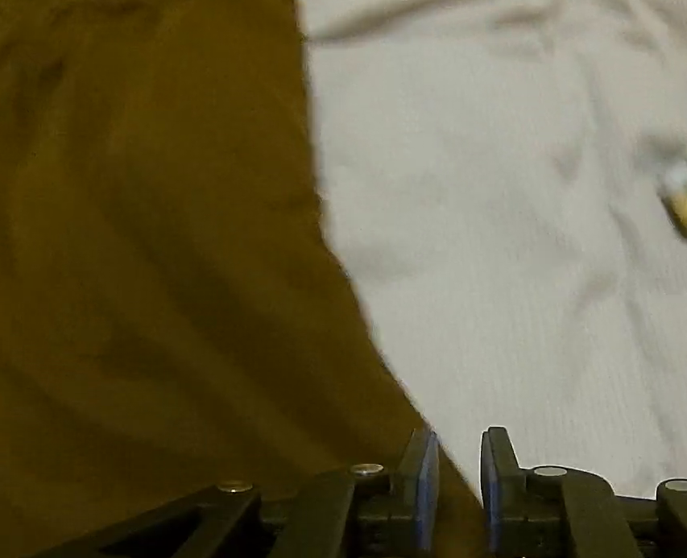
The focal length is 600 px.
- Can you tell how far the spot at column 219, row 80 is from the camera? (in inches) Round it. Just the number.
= 11
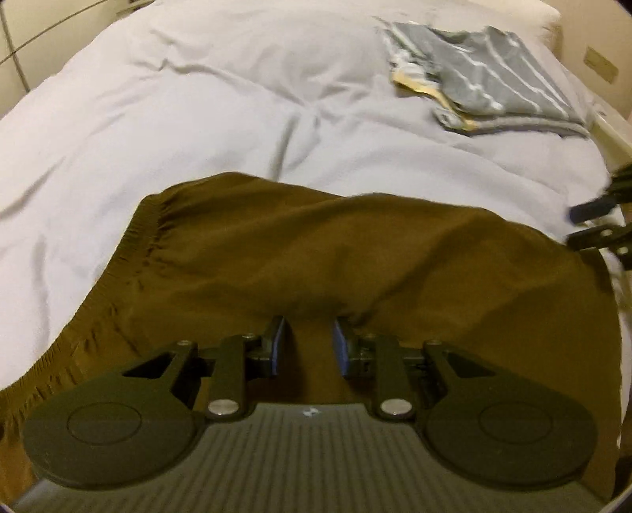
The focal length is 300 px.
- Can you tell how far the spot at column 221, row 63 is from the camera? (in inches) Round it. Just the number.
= 14
